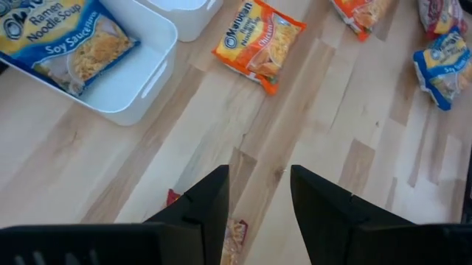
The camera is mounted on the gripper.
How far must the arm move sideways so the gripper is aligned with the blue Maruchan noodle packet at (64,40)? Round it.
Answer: Left: 8 inches
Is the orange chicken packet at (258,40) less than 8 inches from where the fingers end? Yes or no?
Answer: No
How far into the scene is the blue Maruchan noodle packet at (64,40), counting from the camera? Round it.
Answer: 11 inches
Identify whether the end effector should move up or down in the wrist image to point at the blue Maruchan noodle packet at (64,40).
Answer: Up
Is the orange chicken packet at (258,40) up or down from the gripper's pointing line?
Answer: Up
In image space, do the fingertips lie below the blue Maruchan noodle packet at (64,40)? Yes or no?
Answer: Yes
